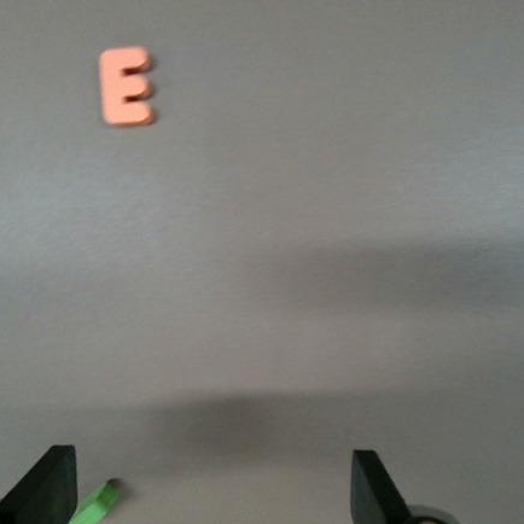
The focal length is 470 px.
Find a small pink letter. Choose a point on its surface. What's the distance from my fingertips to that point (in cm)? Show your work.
Where the fingertips would meet: at (214, 471), depth ≈ 16.4 cm
Small pink letter: at (123, 87), depth ≈ 21.1 cm
Ahead = object depth − fingertip depth = 21.1 − 16.4 = 4.7 cm
Right of the fingertips ≈ -4.4 cm
Down from the fingertips ≈ -15.6 cm
Distance = √(ahead² + right² + down²) = √(4.7² + (-4.4)² + (-15.6)²) = 16.9 cm
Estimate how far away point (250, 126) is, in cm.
21.4
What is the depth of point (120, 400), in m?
0.23
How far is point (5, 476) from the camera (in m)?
0.24
